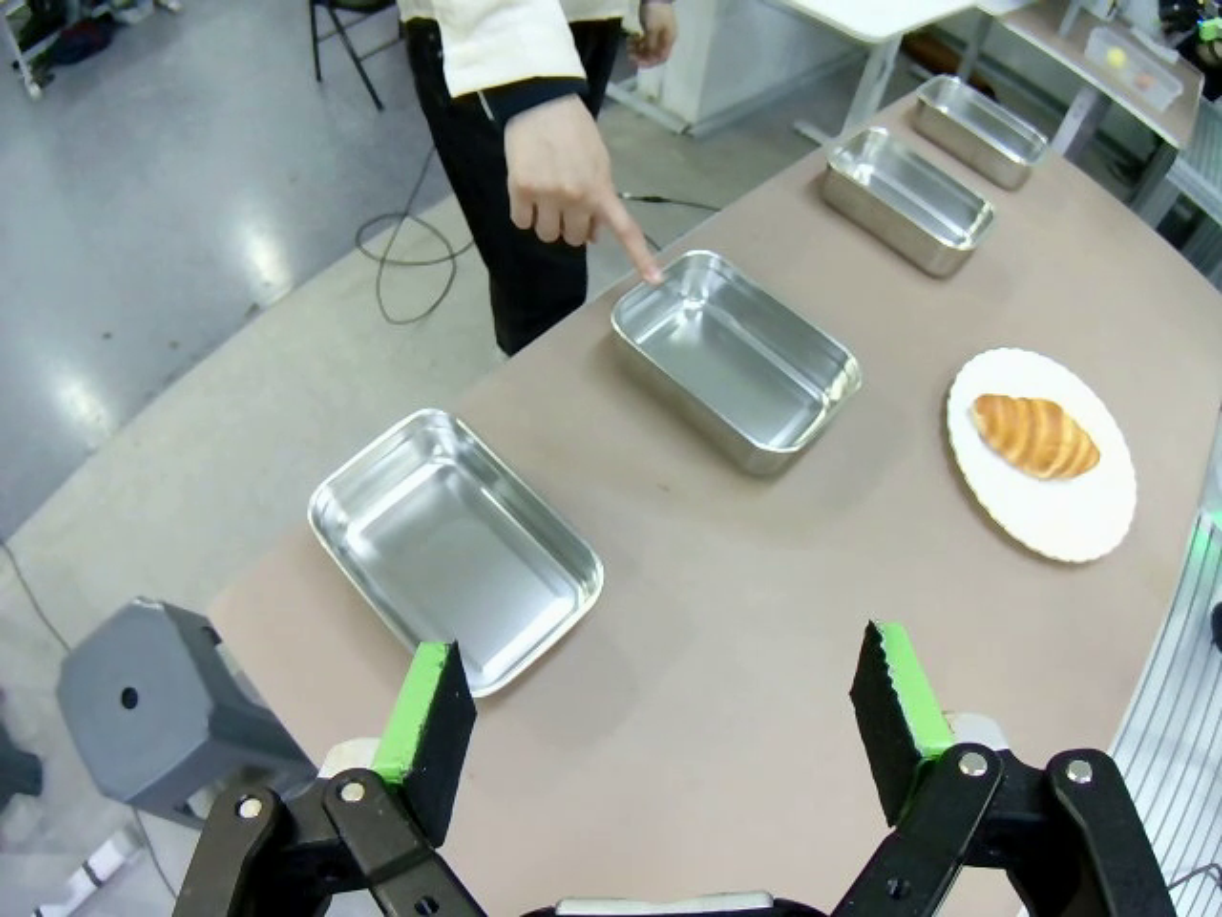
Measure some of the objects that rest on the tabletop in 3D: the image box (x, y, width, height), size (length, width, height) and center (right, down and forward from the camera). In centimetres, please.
silver metal tray: [307, 409, 296, 288]; [17.9, 12.9, 4.9]; [-10.9, 6.3, 46.0] cm
silver metal tray: [613, 250, 248, 224]; [18.4, 14.1, 5.3]; [9.3, -7.8, 55.1] cm

